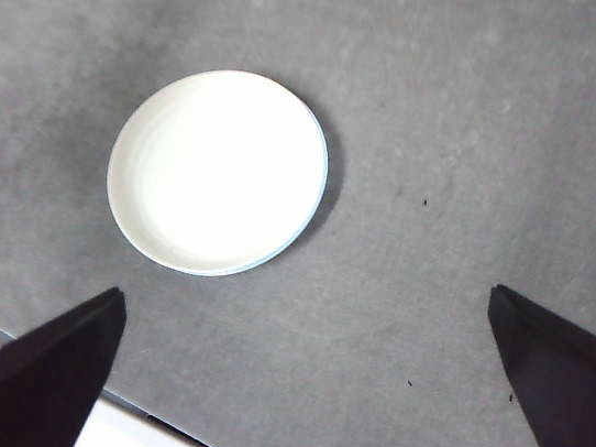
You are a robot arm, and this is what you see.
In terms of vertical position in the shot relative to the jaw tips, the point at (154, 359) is further down.
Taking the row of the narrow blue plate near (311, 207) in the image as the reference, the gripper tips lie below it.
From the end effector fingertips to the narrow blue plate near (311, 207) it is 319 mm.
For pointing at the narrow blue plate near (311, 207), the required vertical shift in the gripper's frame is down.
